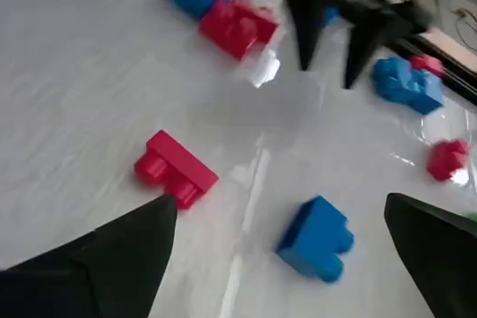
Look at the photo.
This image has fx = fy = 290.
1.1 inches: is the blue block at column 318, row 237 wider than that?

yes

